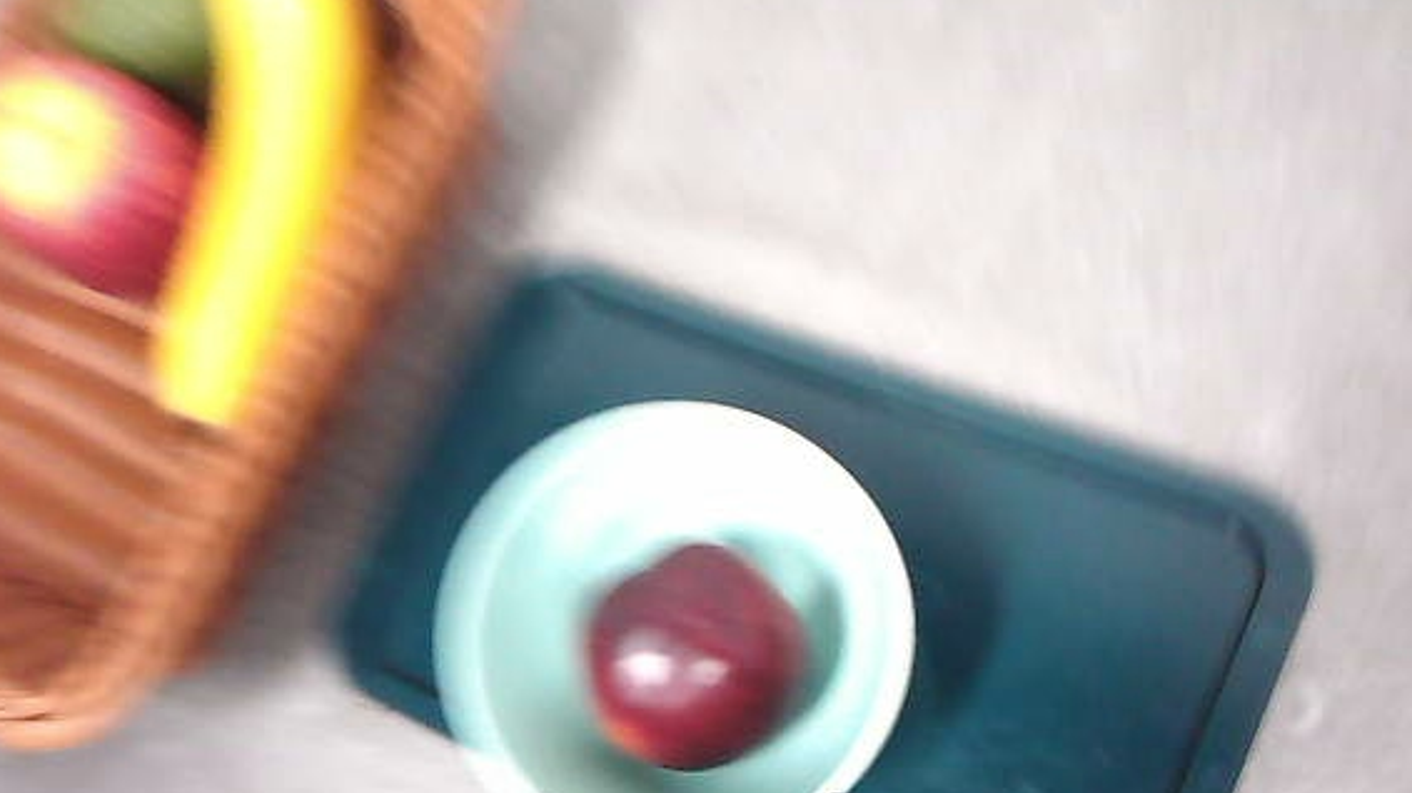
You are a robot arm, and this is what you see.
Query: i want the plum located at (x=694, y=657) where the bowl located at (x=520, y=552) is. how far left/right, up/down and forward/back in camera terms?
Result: 2 inches to the left, 1 inch up and 1 inch forward.
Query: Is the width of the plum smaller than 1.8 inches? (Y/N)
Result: N.
